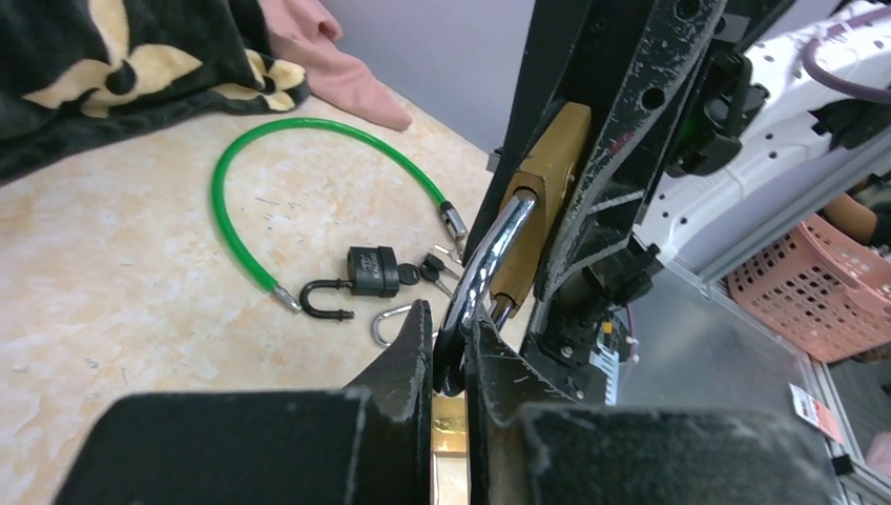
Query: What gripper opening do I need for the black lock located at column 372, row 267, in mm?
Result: About 52 mm.
